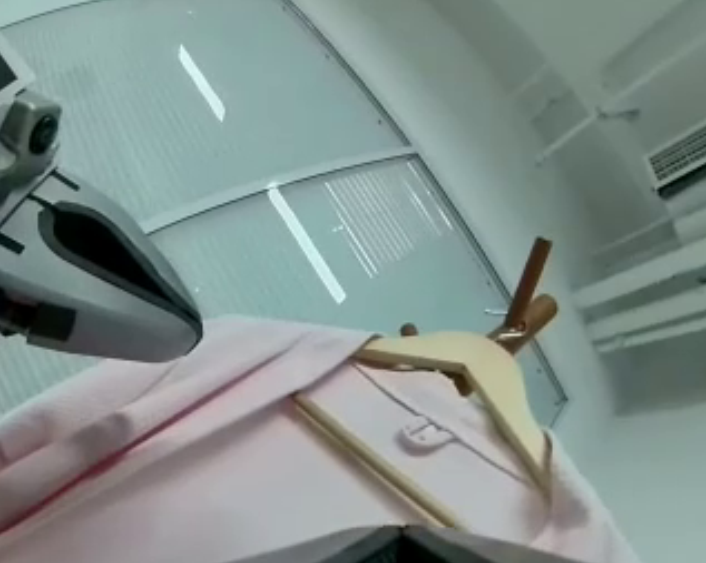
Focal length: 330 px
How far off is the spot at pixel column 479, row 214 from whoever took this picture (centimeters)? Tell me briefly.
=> That's 100.2 cm.
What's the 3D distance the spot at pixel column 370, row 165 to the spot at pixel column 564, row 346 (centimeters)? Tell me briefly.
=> About 85.8 cm, straight-line.
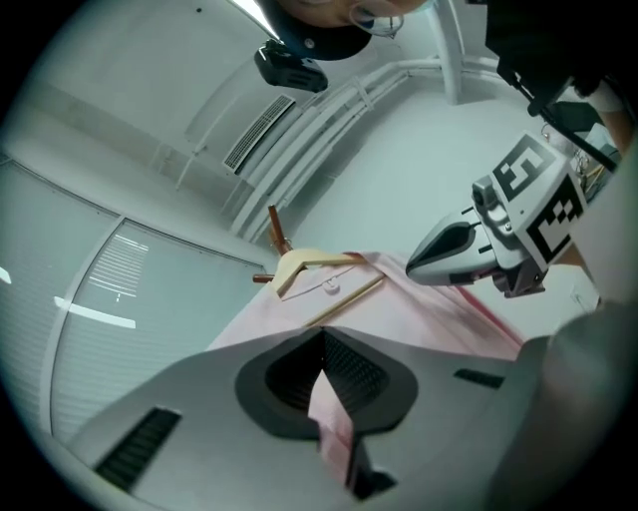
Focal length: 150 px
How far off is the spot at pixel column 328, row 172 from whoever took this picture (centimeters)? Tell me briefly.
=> That's 148.7 cm.
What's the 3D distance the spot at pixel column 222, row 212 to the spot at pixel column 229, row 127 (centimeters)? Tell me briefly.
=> About 84.8 cm, straight-line.
